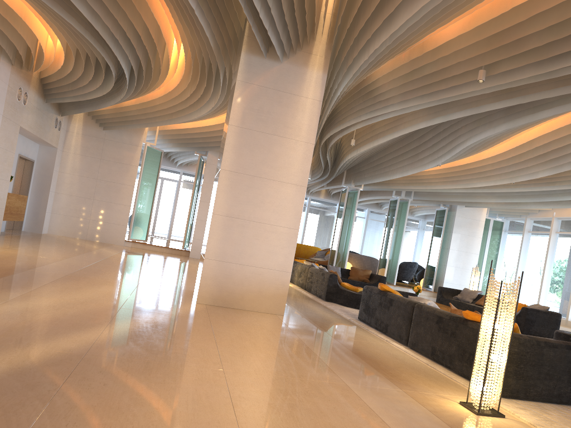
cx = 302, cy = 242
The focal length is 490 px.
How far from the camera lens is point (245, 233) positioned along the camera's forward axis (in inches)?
272

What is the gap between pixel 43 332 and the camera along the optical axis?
154 inches

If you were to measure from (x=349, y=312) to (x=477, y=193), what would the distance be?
9.31 meters

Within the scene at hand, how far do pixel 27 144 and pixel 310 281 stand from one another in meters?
8.93

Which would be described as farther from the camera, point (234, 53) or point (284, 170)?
point (234, 53)

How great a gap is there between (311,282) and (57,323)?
713cm

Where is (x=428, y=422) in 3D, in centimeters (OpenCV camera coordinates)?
(86, 123, 338)

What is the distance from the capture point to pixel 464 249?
18.4 metres

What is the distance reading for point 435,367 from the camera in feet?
17.2

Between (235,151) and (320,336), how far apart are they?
279 cm

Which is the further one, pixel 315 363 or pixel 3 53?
pixel 3 53

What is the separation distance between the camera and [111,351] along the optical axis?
373cm

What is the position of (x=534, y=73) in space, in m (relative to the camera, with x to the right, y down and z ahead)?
(2.73, -1.99, 5.83)

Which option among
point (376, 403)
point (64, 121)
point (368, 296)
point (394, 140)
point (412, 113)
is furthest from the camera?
point (64, 121)

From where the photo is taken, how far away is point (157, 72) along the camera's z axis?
10.5 meters

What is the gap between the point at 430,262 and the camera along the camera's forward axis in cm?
1918

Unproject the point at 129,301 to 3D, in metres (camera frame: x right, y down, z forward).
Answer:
(-2.10, 0.71, 6.01)

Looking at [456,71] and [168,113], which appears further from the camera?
[168,113]

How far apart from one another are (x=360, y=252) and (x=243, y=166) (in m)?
19.0

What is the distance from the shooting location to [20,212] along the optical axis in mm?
12507

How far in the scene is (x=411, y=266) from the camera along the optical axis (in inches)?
850

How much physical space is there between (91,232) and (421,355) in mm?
12841

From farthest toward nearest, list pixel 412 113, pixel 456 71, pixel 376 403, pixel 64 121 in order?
pixel 64 121 → pixel 412 113 → pixel 456 71 → pixel 376 403
